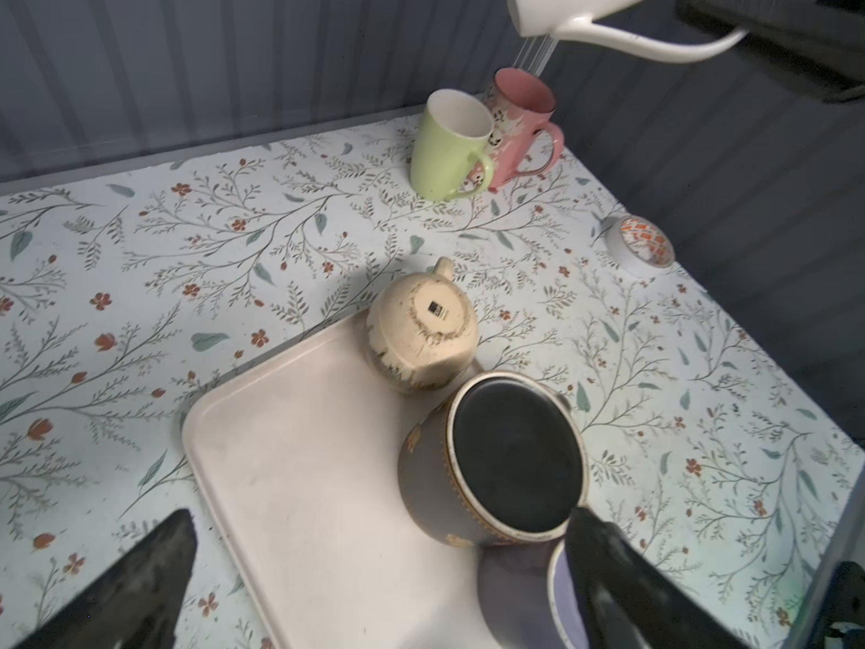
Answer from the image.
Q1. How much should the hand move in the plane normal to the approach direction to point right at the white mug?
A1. right 8.3cm, up 12.8cm

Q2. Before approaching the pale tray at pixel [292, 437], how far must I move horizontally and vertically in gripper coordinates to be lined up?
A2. left 7.4cm, down 14.5cm

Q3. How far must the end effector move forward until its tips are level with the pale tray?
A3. around 18.0cm

